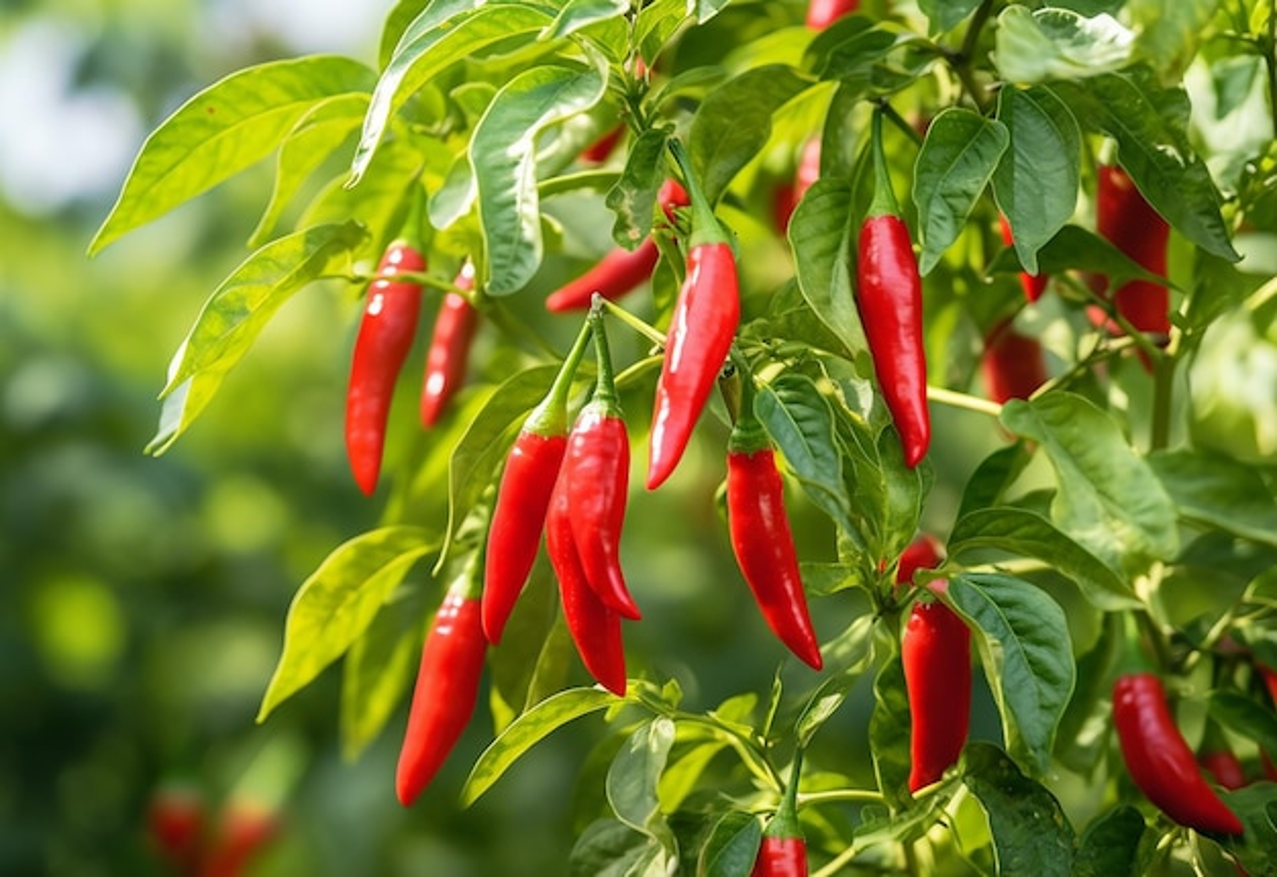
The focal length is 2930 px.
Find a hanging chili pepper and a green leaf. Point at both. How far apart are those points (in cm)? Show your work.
Hanging chili pepper: at (894, 306), depth ≈ 74.7 cm
Green leaf: at (225, 135), depth ≈ 81.7 cm
Offset in the image plane ≈ 18.7 cm
Depth offset = 81.7 - 74.7 = 7.0 cm
Distance = sqrt(offset in the image plane^2 + depth offset^2) = sqrt(18.7^2 + 7.0^2) = 20.0 cm
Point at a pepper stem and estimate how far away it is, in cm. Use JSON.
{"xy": [559, 390], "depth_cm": 76.3}
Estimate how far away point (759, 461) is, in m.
0.749
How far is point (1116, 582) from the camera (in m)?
0.758
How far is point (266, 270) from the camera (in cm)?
78.1
